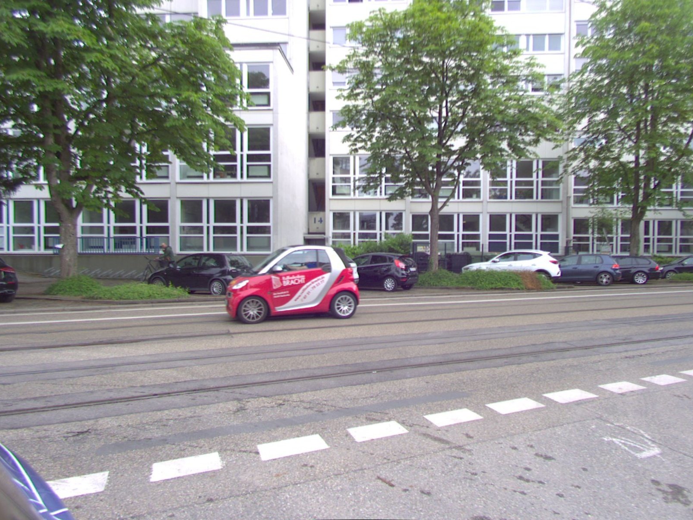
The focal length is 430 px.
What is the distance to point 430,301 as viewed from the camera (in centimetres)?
1301

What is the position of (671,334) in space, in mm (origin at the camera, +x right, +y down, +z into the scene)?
(5598, 1246, 7197)

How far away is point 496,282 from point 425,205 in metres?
14.3

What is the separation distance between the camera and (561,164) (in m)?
26.3

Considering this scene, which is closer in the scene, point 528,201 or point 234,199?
point 234,199

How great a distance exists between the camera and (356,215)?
96.5 feet

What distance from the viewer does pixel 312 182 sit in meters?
31.8

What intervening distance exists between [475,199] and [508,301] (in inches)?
749

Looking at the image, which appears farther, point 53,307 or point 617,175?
point 617,175

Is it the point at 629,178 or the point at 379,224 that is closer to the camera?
the point at 629,178

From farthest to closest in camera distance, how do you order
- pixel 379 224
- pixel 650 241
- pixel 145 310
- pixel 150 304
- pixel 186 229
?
1. pixel 650 241
2. pixel 379 224
3. pixel 186 229
4. pixel 150 304
5. pixel 145 310

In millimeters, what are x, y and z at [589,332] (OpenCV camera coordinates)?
(4304, 1243, 7465)

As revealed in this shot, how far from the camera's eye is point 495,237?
3006 cm

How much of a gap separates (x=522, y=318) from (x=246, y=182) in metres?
17.4

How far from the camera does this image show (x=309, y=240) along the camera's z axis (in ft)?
97.7

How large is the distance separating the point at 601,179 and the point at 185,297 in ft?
81.4

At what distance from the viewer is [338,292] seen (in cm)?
893

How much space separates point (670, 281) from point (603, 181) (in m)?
6.56

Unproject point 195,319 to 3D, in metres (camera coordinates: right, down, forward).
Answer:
(-3.15, 1.22, 9.26)

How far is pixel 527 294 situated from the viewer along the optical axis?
51.2ft

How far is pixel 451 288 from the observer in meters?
17.3

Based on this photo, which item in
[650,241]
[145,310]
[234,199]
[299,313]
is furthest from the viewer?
[650,241]

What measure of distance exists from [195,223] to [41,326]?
57.3ft
